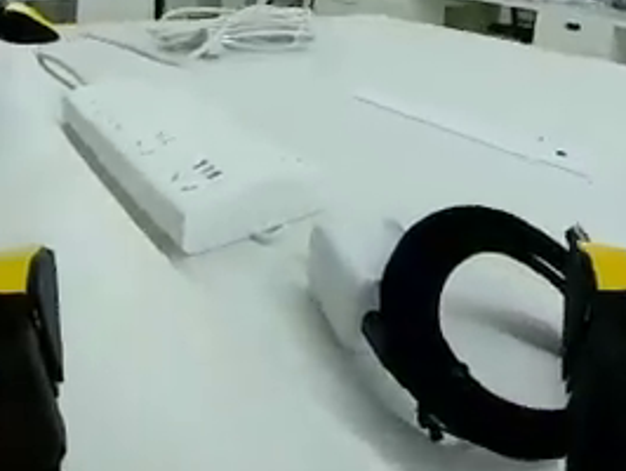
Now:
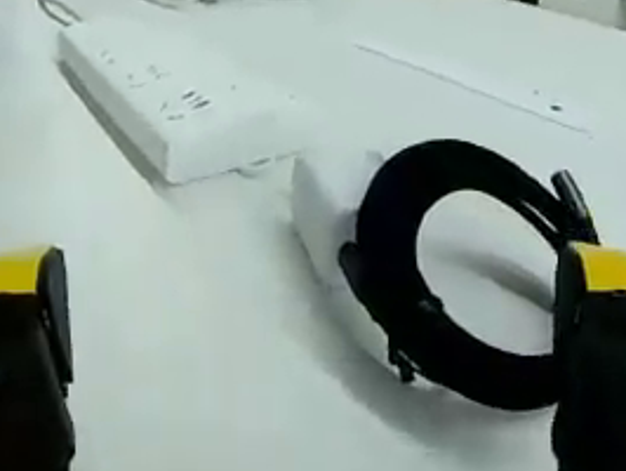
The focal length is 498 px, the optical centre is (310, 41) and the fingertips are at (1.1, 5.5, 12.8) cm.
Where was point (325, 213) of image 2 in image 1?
[348, 284]
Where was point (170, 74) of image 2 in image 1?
[178, 139]
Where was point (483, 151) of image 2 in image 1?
[501, 214]
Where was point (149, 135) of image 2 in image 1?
[162, 205]
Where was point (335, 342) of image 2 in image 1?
[360, 406]
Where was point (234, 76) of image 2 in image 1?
[241, 139]
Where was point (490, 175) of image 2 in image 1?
[507, 236]
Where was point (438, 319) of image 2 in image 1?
[465, 383]
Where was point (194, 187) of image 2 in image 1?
[209, 256]
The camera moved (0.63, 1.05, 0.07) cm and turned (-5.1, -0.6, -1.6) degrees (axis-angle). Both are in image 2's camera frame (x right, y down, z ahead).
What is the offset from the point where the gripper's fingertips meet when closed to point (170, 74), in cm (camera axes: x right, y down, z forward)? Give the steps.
Same point in image 1: (178, 139)
Lens distortion: too large to triangulate
Depth by eye ≈ 26.3 cm
Right of the camera ≈ -7.6 cm
Down from the camera ≈ 1.8 cm
Offset = (right, down, depth) - fingertips = (-7.6, 1.8, 26.3) - (1.1, 5.5, 12.8) = (-8.7, -3.7, 13.5) cm
Would the fingertips close on that exact spot? no
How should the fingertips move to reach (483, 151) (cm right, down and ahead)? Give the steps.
Same point in image 1: (501, 214)
Lens distortion: too large to triangulate
Depth by eye ≈ 17.2 cm
Right of the camera ≈ 6.4 cm
Down from the camera ≈ 4.1 cm
Offset = (right, down, depth) - fingertips = (6.4, 4.1, 17.2) - (1.1, 5.5, 12.8) = (5.3, -1.4, 4.4) cm
Would the fingertips close on that exact spot? no
